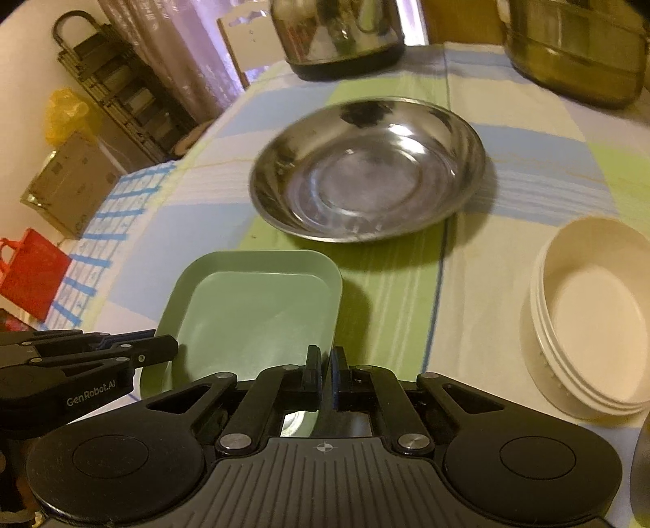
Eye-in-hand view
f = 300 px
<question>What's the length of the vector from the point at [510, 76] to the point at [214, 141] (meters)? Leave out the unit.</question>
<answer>0.470</answer>
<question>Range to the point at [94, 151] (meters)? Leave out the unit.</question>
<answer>1.103</answer>
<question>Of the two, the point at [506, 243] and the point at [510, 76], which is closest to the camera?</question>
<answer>point at [506, 243]</answer>
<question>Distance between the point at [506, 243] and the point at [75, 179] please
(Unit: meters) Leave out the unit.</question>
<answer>1.631</answer>
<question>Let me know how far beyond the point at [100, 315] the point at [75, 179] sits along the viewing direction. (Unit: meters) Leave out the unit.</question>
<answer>0.742</answer>
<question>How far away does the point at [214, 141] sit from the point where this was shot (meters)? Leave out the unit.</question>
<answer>0.417</answer>
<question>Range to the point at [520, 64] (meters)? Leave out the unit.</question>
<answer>0.288</answer>
